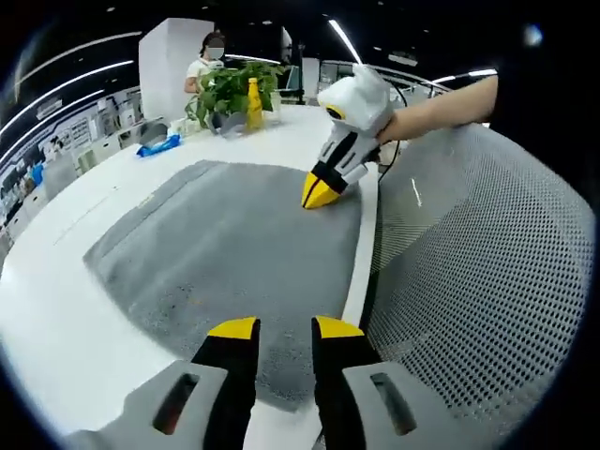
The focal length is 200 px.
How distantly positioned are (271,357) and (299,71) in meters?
2.208

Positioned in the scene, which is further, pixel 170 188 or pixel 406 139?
pixel 170 188

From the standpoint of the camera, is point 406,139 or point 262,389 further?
point 406,139

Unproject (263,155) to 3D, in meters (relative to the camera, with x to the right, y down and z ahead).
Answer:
(-0.069, -0.175, 0.454)

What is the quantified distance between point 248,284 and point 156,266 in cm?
11.6

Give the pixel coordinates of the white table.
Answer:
(56, 319)

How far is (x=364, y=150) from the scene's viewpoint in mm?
217

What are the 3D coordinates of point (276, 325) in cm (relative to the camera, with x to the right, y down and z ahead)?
(-1.4, 8.2, 15.1)

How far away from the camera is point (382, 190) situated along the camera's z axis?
34.2 centimetres

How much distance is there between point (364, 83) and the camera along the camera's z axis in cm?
16.1

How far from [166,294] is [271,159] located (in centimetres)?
35.4

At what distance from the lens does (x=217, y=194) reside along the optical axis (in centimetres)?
30.3

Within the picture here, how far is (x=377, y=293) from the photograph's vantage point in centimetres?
18.6

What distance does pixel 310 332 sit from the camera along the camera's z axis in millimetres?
147

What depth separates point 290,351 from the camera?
134 mm

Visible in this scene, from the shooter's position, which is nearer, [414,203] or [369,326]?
[369,326]

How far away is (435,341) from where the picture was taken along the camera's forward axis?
0.092 m

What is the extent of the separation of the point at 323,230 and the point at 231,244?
11.4cm
